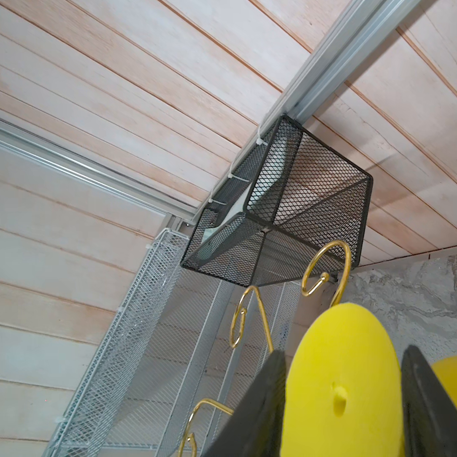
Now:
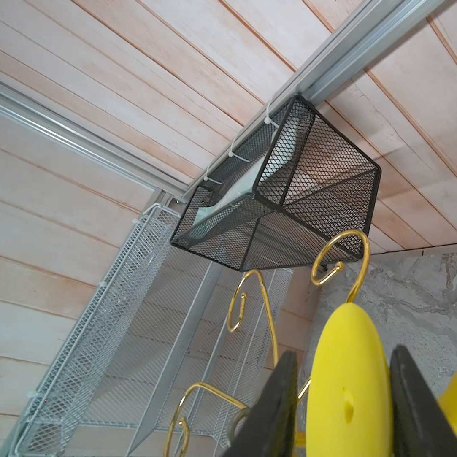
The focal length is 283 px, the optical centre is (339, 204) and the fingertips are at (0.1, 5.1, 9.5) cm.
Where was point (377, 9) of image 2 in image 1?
[348, 26]
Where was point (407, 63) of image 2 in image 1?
[387, 75]
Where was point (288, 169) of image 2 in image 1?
[279, 186]
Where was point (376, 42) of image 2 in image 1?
[352, 57]
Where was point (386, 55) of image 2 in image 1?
[365, 69]
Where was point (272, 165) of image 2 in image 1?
[262, 184]
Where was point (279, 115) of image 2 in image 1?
[269, 136]
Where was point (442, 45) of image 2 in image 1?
[416, 55]
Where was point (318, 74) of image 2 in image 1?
[301, 92]
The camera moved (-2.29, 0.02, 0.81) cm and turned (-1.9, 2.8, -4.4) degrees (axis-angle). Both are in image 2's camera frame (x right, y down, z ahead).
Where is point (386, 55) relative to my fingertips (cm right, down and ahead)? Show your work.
In image 1: (365, 69)
Lens distortion: small
With the camera's turn undone = (365, 69) rotated by (1.9, -2.8, 4.4) degrees = (362, 60)
Disparity in x = 362 − 386 = -24 px
Pixels from centre = 362 − 339 = 23 px
Depth = (focal length × move right − pixels from centre × move ahead) / disparity = (283 × (-2.29) − 23 × 0.81) / (-24) = (-648.07 − 18.63) / (-24) = -666.7 / (-24) = 27.8 cm
Right of the camera ≈ 4.7 cm
Down from the camera ≈ -13.6 cm
Offset = (right, down, depth) − fingertips = (4.7, -13.6, 27.8) − (0.1, 5.1, 9.5) = (4.6, -18.7, 18.3) cm
If I closed now, would that point be between the fingertips? no
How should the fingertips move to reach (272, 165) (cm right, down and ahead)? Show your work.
In image 1: (262, 184)
Lens distortion: small
With the camera's turn undone = (262, 184) rotated by (1.9, -2.8, 4.4) degrees = (249, 168)
Disparity in x = 249 − 272 = -23 px
Pixels from centre = 249 − 339 = -90 px
Depth = (focal length × move right − pixels from centre × move ahead) / disparity = (283 × (-2.29) − (-90) × 0.81) / (-23) = (-648.07 − (-72.9)) / (-23) = -575.17 / (-23) = 25.0 cm
Right of the camera ≈ -5.9 cm
Down from the camera ≈ -3.2 cm
Offset = (right, down, depth) − fingertips = (-5.9, -3.2, 25.0) − (0.1, 5.1, 9.5) = (-6.0, -8.3, 15.5) cm
If I closed now, would that point be between the fingertips? no
